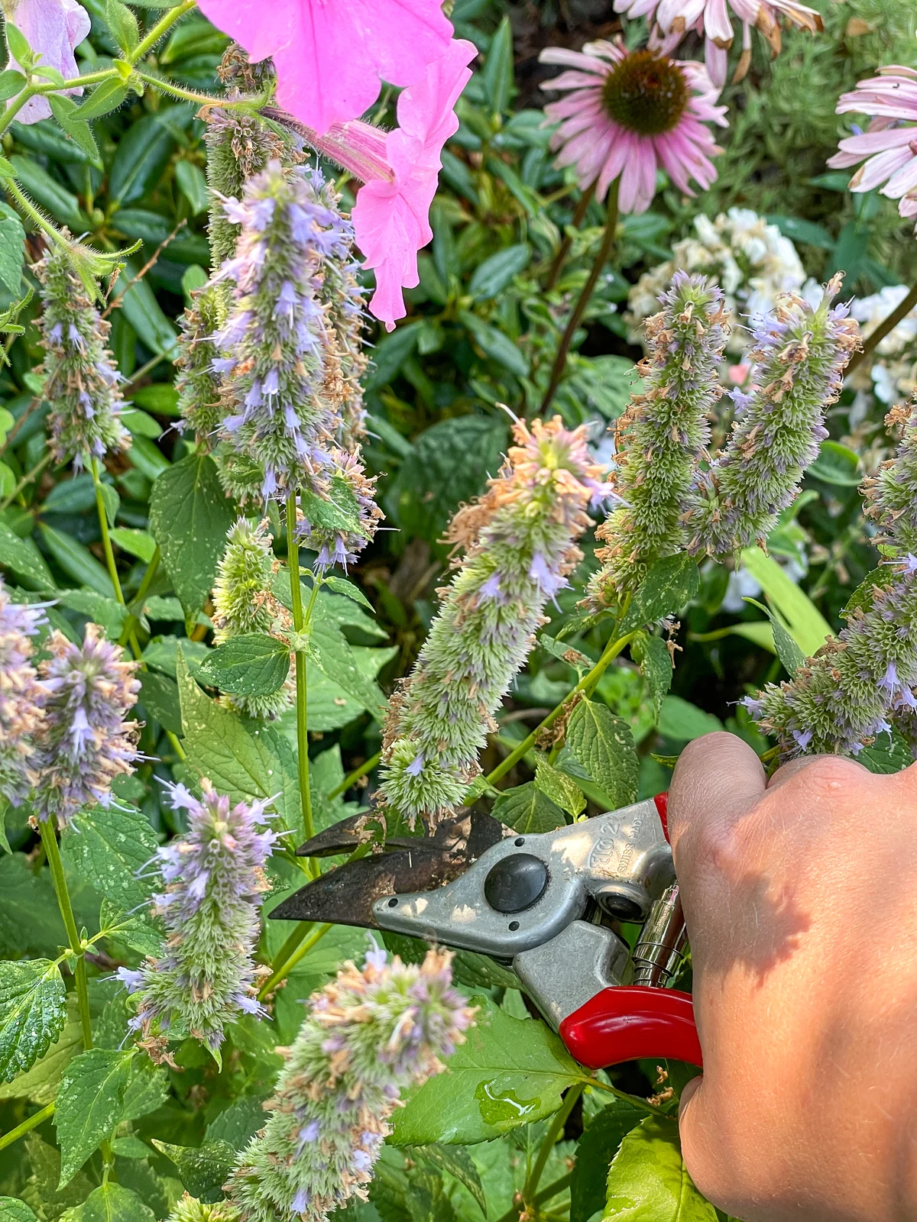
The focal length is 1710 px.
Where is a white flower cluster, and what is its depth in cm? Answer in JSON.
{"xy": [730, 266], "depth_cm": 85.5}
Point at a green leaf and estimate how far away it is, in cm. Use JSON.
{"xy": [489, 1084], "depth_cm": 42.6}
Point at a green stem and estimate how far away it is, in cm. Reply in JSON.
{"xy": [299, 669], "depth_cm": 44.2}
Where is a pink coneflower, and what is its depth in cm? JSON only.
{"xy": [633, 120], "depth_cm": 79.0}
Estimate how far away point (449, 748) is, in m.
0.401
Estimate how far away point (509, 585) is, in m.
0.362
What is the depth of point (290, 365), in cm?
37.8
